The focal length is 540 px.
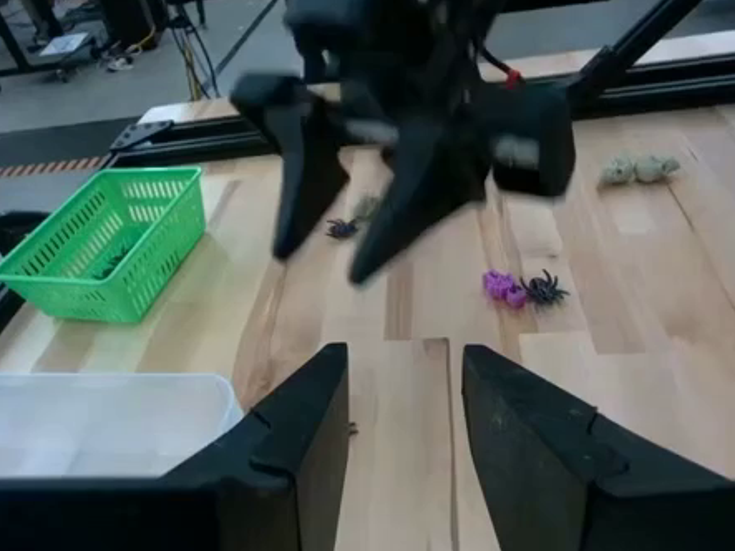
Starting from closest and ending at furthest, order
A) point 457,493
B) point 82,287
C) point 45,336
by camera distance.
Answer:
point 457,493
point 82,287
point 45,336

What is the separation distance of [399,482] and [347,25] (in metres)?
0.222

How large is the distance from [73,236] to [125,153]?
180 millimetres

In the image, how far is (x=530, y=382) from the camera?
87 mm

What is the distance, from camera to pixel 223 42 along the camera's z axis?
351.8 centimetres

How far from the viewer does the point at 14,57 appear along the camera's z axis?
375.3 centimetres

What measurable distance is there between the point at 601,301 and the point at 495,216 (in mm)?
118

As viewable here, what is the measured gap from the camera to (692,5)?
46.4cm

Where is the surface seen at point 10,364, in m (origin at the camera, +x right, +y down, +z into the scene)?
(-0.269, 0.067, 0.397)

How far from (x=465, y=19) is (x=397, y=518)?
0.830 ft

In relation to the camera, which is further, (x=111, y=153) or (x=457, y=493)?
(x=111, y=153)

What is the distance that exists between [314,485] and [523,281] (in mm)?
334

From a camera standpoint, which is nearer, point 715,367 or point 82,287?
point 715,367

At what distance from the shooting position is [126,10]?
139.99 inches

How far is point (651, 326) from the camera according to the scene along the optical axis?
0.333 meters

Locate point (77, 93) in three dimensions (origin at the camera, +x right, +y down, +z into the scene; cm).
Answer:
(-190.5, -119.1, 345.9)

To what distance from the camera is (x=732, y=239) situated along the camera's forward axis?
378 mm

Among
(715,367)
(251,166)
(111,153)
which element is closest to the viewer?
(715,367)

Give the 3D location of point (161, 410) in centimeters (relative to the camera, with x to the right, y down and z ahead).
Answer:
(-11.4, 7.5, 29.5)

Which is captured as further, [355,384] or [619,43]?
[619,43]

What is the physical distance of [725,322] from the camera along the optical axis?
326mm

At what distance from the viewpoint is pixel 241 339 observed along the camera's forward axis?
380mm

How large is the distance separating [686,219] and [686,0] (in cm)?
20.6
